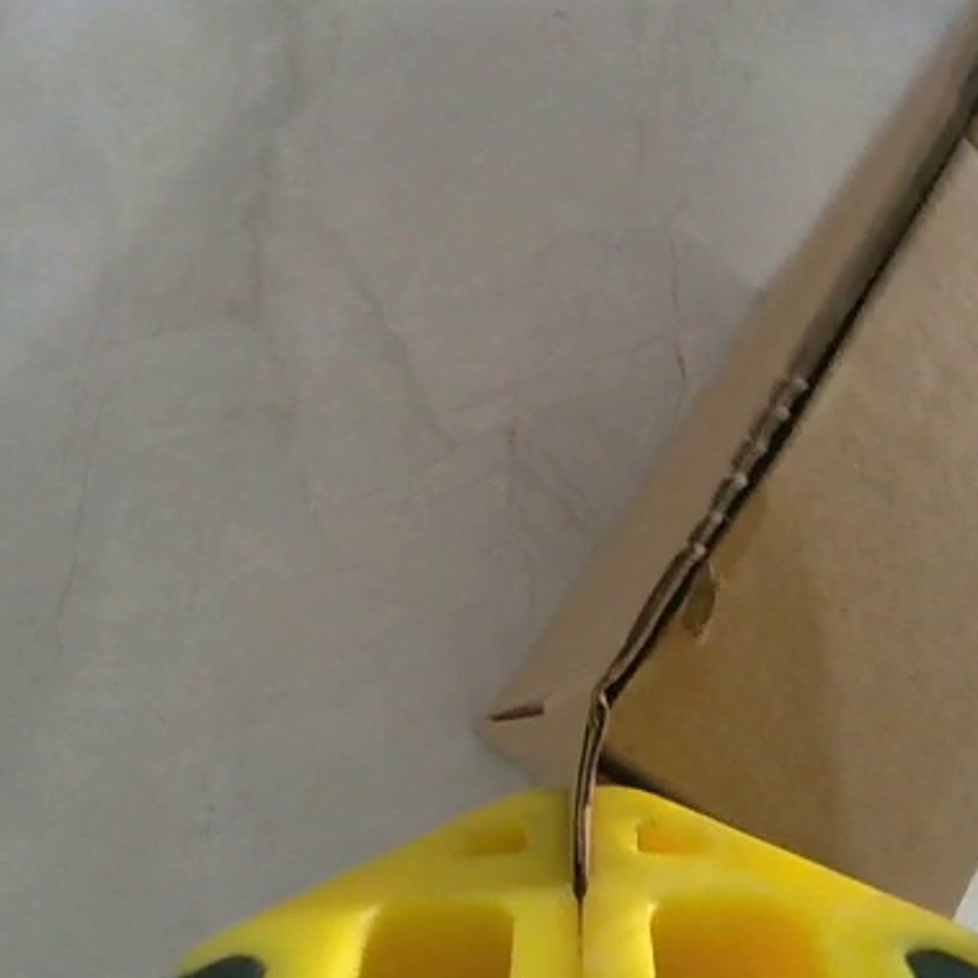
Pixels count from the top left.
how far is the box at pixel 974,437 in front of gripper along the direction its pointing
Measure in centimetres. 5.1cm.
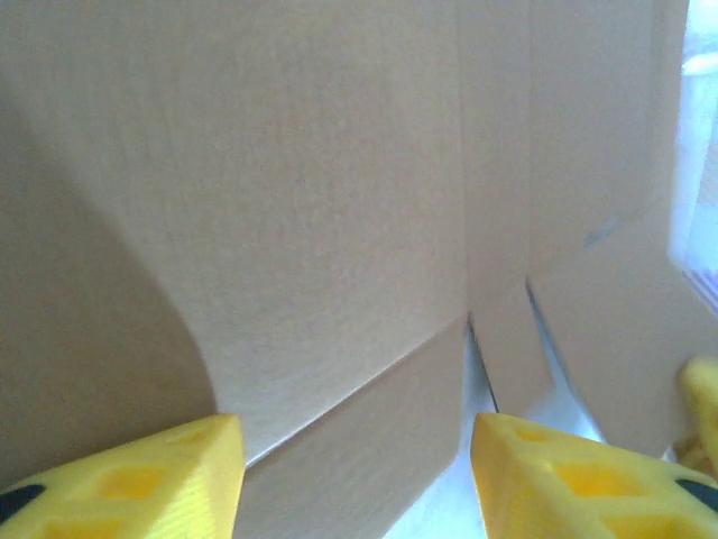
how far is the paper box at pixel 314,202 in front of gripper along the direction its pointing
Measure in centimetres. 3.5cm.
